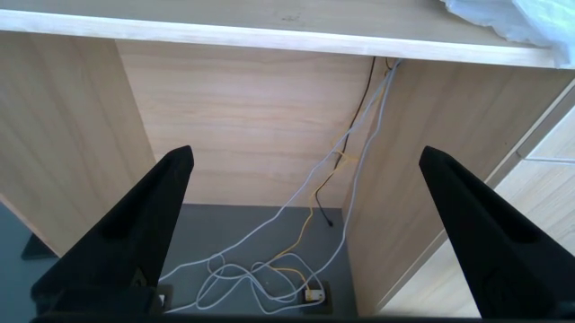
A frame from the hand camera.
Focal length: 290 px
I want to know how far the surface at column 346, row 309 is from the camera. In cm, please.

approximately 94.2 centimeters

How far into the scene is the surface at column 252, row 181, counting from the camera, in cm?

approximately 103.2 centimeters

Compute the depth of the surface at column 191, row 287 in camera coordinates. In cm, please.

approximately 94.7 centimeters

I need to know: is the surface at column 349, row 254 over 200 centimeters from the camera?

no

